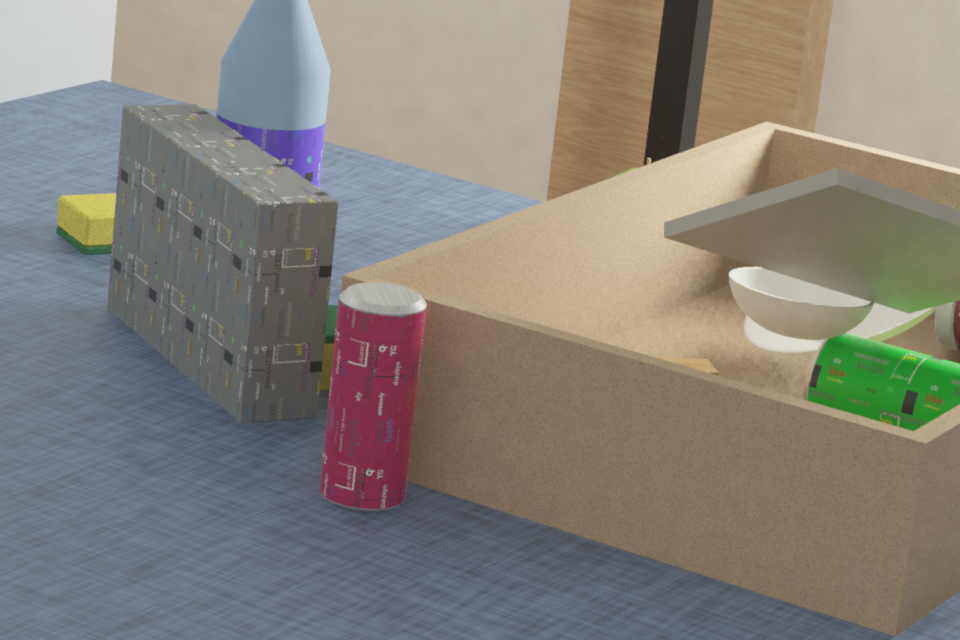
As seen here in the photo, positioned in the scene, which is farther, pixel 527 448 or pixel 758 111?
pixel 758 111

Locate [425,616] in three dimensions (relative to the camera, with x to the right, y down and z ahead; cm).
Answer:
(-3.1, 16.8, 191.4)

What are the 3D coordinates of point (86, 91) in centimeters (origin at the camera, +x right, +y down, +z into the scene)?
(-34.4, -20.0, 294.8)

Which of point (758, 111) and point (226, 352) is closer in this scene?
point (226, 352)

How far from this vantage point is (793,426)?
1967 millimetres

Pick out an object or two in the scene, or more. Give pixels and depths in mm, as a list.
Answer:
- tray (839,238): 2139 mm
- bowl (795,305): 2222 mm

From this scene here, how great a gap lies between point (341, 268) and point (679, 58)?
2.37m

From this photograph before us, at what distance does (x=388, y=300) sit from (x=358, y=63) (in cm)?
338.3

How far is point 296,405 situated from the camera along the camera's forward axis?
2.20m

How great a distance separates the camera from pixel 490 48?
535.2 centimetres

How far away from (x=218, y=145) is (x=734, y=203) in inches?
14.65

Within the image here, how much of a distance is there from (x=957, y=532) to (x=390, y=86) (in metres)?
3.44

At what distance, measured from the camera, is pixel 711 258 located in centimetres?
255.1

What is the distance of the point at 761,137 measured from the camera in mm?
2575

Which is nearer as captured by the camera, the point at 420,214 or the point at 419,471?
the point at 419,471

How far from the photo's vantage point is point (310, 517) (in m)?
2.04

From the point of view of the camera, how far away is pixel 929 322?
100.52 inches

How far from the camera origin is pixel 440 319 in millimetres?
2079
